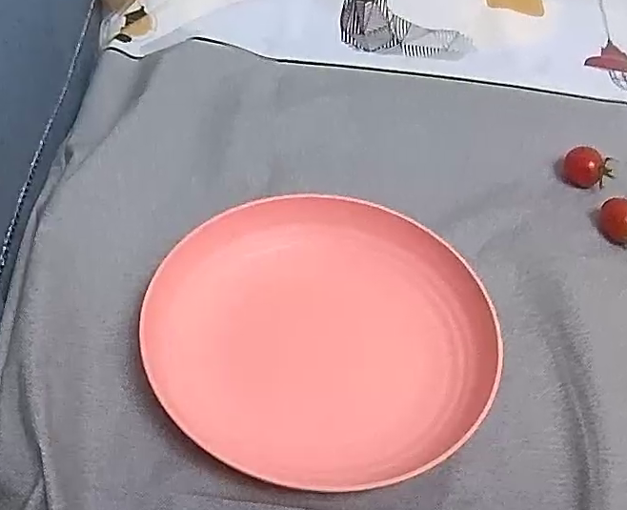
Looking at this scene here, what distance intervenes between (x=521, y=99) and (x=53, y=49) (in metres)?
0.383

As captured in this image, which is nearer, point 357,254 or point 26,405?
point 26,405

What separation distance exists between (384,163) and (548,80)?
0.691 ft

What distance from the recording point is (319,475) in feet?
1.123

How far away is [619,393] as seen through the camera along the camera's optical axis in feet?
1.296

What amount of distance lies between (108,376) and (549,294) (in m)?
0.280

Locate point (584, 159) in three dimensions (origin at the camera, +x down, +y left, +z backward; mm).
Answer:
(-78, -211, -518)

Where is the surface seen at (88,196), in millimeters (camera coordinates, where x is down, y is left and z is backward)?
(-40, 146, -449)

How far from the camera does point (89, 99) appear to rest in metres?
0.546

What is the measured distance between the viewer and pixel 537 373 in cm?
40.4

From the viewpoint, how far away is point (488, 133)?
55.6 centimetres

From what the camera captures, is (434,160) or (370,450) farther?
(434,160)

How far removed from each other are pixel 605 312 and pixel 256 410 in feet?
0.787

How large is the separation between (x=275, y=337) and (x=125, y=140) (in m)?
0.196

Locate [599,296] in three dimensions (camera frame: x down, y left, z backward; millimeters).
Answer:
(20, -192, -447)

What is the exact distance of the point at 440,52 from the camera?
626 mm

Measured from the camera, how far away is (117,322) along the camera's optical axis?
0.392m

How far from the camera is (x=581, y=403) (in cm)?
38.9

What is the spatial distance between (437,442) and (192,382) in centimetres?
13.4

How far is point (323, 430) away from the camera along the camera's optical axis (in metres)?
0.363

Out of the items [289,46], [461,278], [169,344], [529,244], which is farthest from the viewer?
[289,46]

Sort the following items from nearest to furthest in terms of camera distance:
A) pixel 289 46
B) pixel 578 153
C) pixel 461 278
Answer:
pixel 461 278, pixel 578 153, pixel 289 46

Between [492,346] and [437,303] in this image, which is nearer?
[492,346]
